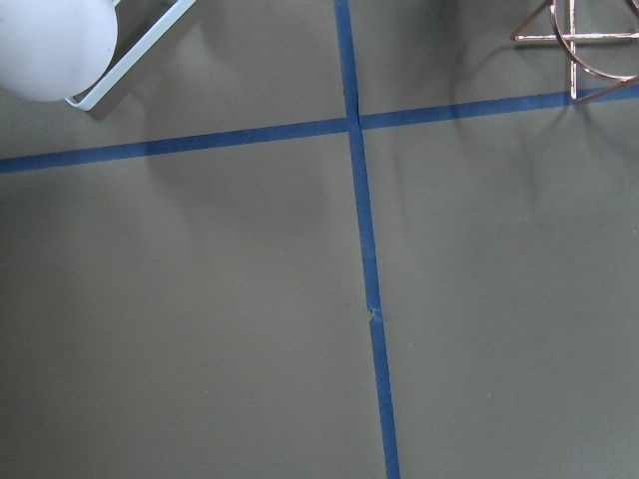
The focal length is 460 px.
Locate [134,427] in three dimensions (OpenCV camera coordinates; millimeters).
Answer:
(-136, 136, 339)

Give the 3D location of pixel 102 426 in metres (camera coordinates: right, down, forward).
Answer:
(-0.159, 0.135, 0.339)

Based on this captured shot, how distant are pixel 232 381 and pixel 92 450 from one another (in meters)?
0.116

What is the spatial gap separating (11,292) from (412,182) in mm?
297

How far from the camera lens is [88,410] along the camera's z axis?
33.8cm

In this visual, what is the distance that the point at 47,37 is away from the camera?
20.5 centimetres

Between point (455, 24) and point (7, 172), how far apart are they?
0.329m

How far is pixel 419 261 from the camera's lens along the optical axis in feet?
1.080

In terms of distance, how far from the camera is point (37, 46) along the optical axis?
0.205m

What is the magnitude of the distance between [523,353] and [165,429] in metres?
0.265

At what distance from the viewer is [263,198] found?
32.7 centimetres

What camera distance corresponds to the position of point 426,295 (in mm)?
331

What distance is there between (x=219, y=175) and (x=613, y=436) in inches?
13.48

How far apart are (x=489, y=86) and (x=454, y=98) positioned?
25 millimetres

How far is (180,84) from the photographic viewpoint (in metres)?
0.321

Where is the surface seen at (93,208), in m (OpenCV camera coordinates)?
(-0.160, -0.024, 0.328)

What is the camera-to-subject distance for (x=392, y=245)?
328 millimetres

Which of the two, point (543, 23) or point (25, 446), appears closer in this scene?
point (543, 23)

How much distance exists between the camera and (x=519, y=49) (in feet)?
1.043
